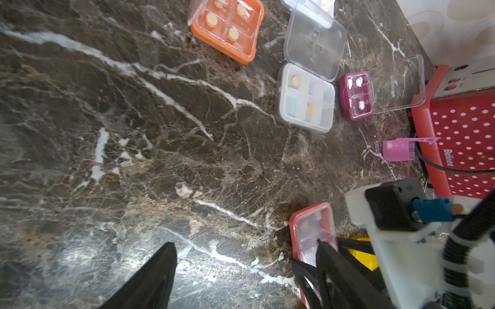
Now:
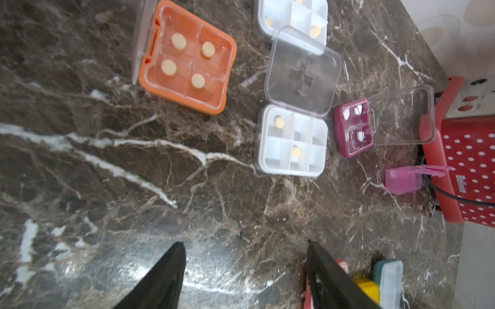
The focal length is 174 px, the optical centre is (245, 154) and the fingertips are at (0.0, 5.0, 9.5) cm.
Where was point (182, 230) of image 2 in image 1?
[216, 161]
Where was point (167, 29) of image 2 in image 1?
out of view
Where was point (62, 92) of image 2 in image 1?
[131, 28]
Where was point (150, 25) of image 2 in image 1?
out of view
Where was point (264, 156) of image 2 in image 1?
[284, 106]
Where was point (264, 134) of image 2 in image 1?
[284, 87]
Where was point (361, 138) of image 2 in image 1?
[362, 107]
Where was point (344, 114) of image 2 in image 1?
[348, 82]
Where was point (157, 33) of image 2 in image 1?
out of view
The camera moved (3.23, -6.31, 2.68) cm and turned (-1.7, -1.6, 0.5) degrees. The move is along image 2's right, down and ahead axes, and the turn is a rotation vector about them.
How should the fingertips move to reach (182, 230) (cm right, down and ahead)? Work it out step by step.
In image 1: (216, 161)
Lens distortion: small
Without the rotation = (216, 161) rotated by (1.7, 1.6, -0.5) degrees = (221, 156)
Parallax in y = 156 - 230 = -74 px
Pixels from centre = 156 - 154 = 2 px
Depth = (focal length * move down - pixels from centre * move ahead) / parallax = (174 * (-6.31) - 2 * 2.68) / (-74) = (-1097.94 - 5.36) / (-74) = -1103.3 / (-74) = 14.9 cm
Right of the camera: about -5.4 cm
Down from the camera: about 6.2 cm
From the fingertips = (right, down, depth) - fingertips = (-5.4, 6.2, 14.9) - (0.0, 5.0, 9.5) = (-5.4, 1.2, 5.4) cm
Would the fingertips close on that exact spot? no
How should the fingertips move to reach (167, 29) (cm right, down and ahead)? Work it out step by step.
In image 1: out of view, so can't triangulate
Depth by eye: about 13.7 cm
Right of the camera: about -6.1 cm
Down from the camera: about -9.3 cm
From the fingertips = (right, down, depth) - fingertips = (-6.1, -9.3, 13.7) - (0.0, 5.0, 9.5) = (-6.1, -14.3, 4.2) cm
Would the fingertips close on that exact spot? no
